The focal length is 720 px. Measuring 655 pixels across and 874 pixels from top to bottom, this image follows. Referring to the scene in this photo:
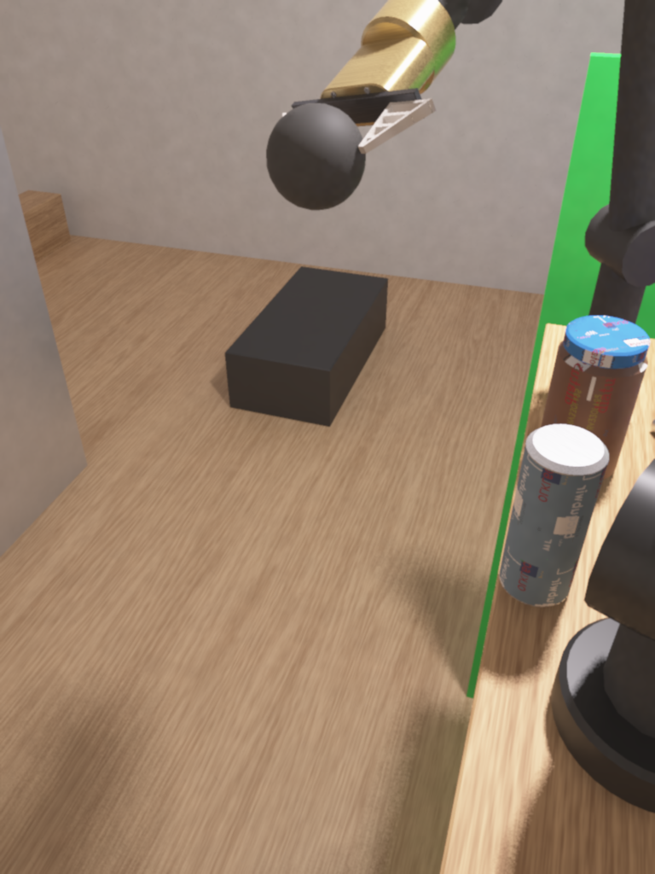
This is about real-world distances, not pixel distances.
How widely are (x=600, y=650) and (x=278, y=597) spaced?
4.358 ft

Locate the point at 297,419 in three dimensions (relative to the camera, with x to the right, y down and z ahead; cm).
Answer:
(-9.7, -5.6, 231.1)

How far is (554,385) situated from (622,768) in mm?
314

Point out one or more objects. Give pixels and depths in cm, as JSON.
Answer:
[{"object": "jar", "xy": [598, 380], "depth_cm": 58.0}, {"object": "ball", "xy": [315, 156], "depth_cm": 50.3}]

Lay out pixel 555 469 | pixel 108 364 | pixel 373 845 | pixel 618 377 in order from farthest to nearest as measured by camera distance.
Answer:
pixel 108 364 → pixel 373 845 → pixel 618 377 → pixel 555 469

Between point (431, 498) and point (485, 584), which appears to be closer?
point (485, 584)

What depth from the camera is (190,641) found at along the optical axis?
5.357ft

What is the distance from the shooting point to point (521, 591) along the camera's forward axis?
530 mm

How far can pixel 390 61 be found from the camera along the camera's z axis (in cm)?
54.1

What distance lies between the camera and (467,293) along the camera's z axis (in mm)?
3060

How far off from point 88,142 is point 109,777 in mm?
2815

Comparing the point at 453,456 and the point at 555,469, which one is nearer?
the point at 555,469

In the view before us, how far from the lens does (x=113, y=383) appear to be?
8.187 ft

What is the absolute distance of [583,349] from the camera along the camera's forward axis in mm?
577

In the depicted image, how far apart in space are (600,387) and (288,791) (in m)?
1.089

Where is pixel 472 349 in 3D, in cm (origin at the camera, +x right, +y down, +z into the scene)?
(53.9, -32.4, 268.0)

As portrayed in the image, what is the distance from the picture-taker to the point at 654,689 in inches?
15.64

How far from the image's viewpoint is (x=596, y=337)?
0.587 metres
